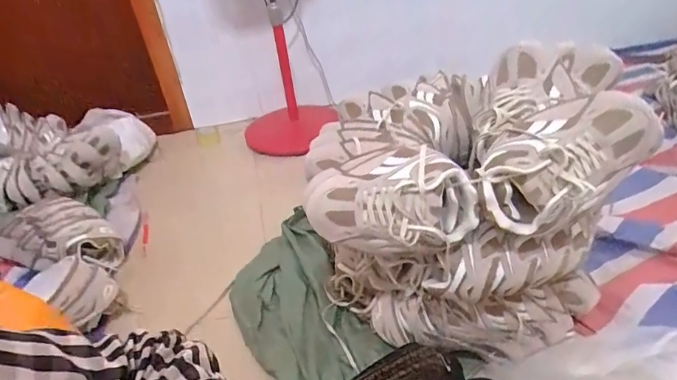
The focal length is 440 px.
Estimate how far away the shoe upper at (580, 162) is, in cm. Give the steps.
Edges: (481, 192), (662, 128)
Actual size: about 27.8 cm
Size in the image = sqrt((662 - 481)^2 + (192 - 128)^2) = 192 px
Depth = focal length * actual size / size in the image = 440 * 27.8 / 192 = 63.7 cm
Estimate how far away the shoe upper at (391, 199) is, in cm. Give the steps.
Edges: (304, 204), (477, 196)
Actual size: about 28.1 cm
Size in the image = sqrt((477 - 304)^2 + (204 - 196)^2) = 173 px
Depth = focal length * actual size / size in the image = 440 * 28.1 / 173 = 71.5 cm
